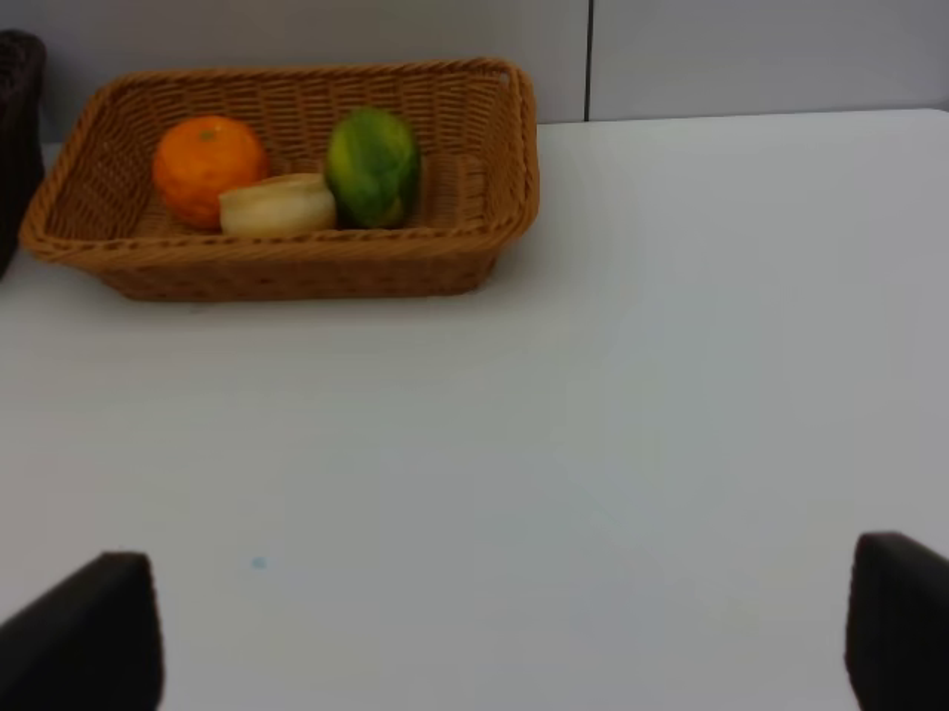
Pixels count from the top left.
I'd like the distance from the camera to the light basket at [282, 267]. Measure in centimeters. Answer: 52.5
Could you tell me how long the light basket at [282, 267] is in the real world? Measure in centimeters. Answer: 30.1
